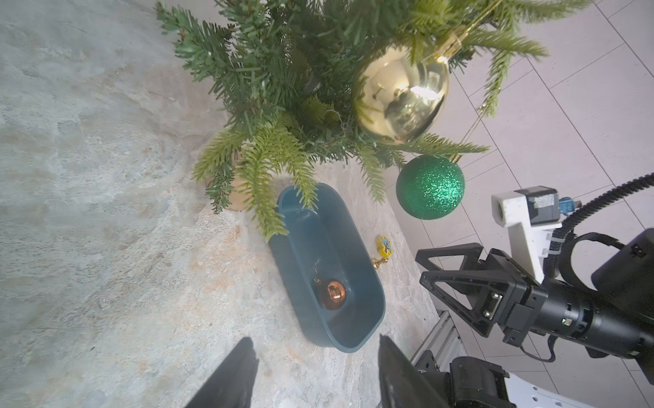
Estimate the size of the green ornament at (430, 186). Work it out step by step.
True span ≈ 5.2 cm
Edges: (426, 219), (434, 157)
Span in the image = √((434 − 426)² + (219 − 157)²) = 63 px
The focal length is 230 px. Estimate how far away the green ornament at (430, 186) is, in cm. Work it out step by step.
Distance from the camera = focal length × true span / span in the image = 230 × 5.2 / 63 = 19.0 cm
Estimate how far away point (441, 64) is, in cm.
12.6
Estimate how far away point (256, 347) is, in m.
0.289
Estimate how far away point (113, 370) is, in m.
0.201
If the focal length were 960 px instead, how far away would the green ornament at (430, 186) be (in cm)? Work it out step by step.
Distance from the camera = focal length × true span / span in the image = 960 × 5.2 / 63 = 79.2 cm
